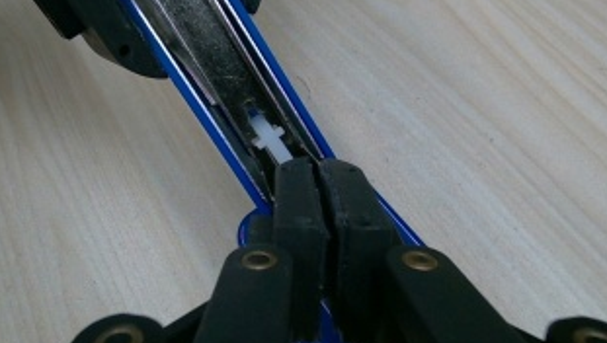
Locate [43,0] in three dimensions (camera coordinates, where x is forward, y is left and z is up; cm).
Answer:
(8.6, 5.5, 3.6)

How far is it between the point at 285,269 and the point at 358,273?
0.053ft

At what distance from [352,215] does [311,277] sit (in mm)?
14

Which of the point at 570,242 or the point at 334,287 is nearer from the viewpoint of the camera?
the point at 334,287

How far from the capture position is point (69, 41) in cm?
18.4

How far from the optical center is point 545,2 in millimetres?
183

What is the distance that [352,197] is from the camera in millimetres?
86

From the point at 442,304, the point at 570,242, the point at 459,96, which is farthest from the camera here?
the point at 459,96

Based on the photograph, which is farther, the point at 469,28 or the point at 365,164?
the point at 469,28

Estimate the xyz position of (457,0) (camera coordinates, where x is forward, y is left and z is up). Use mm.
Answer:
(185, -66, 74)

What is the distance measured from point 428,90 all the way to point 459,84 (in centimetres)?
1.3

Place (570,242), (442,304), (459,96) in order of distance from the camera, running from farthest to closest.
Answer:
1. (459,96)
2. (570,242)
3. (442,304)

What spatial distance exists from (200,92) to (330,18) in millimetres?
95

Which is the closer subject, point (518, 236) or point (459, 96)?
point (518, 236)

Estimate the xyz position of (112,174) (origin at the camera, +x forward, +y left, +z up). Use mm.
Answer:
(160, 74, -1)

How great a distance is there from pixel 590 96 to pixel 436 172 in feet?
0.22

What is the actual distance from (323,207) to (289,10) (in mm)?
126

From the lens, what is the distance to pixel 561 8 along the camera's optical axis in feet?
0.60

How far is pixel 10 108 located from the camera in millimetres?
172

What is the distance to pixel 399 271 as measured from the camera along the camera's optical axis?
0.228 ft

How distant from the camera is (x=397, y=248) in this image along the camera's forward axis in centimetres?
7.6

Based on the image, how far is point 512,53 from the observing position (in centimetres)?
17.5

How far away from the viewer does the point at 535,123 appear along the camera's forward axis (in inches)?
6.40
